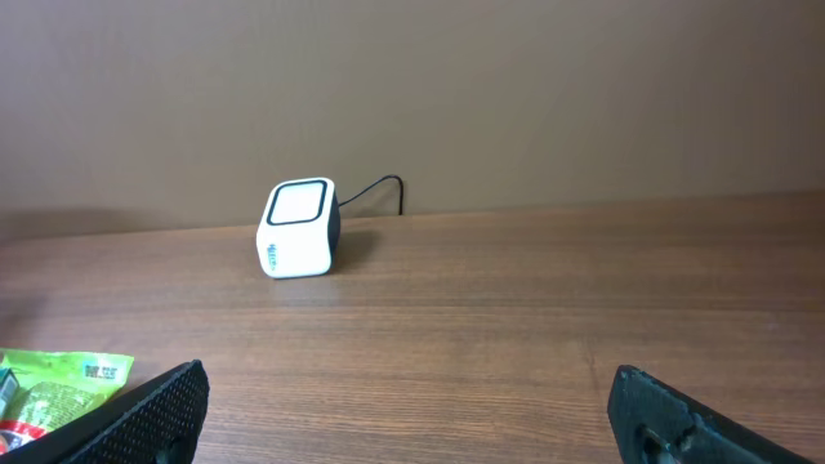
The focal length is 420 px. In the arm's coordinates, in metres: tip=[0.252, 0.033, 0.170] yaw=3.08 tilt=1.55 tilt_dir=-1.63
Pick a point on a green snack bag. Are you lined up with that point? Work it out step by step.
Green snack bag: pixel (70, 380)
Going straight down, the gripper lands: below the picture
Gap right in the picture ≈ -0.323 m
Gap up in the picture ≈ 0.196 m
Picture right, in the arm's axes = (cos(yaw), sin(yaw)) = (cos(3.08), sin(3.08)) = (-0.998, 0.062)
Picture up, in the arm's axes = (-sin(yaw), cos(yaw)) = (-0.062, -0.998)
Move = gap right × picture right + gap up × picture up = -0.323 × (-0.998, 0.062) + 0.196 × (-0.062, -0.998) = (0.310, -0.216) m
Target = tip + move = (0.252, 0.033) + (0.310, -0.216) = (0.562, -0.183) m
Distance to move = √(0.310² + (-0.216)²) = 0.378 m
Lined up (within 0.02 m)? 0.378 ≥ 0.02, so no
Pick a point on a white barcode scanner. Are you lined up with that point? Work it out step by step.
White barcode scanner: pixel (299, 230)
Going straight down, the gripper lands: below the picture
Gap right in the picture ≈ -0.150 m
Gap up in the picture ≈ 0.375 m
Picture right, in the arm's axes = (cos(yaw), sin(yaw)) = (cos(3.08), sin(3.08)) = (-0.998, 0.062)
Picture up, in the arm's axes = (-sin(yaw), cos(yaw)) = (-0.062, -0.998)
Move = gap right × picture right + gap up × picture up = -0.150 × (-0.998, 0.062) + 0.375 × (-0.062, -0.998) = (0.126, -0.384) m
Target = tip + move = (0.252, 0.033) + (0.126, -0.384) = (0.378, -0.351) m
Distance to move = √(0.126² + (-0.384)²) = 0.404 m
Lined up (within 0.02 m)? 0.404 ≥ 0.02, so no
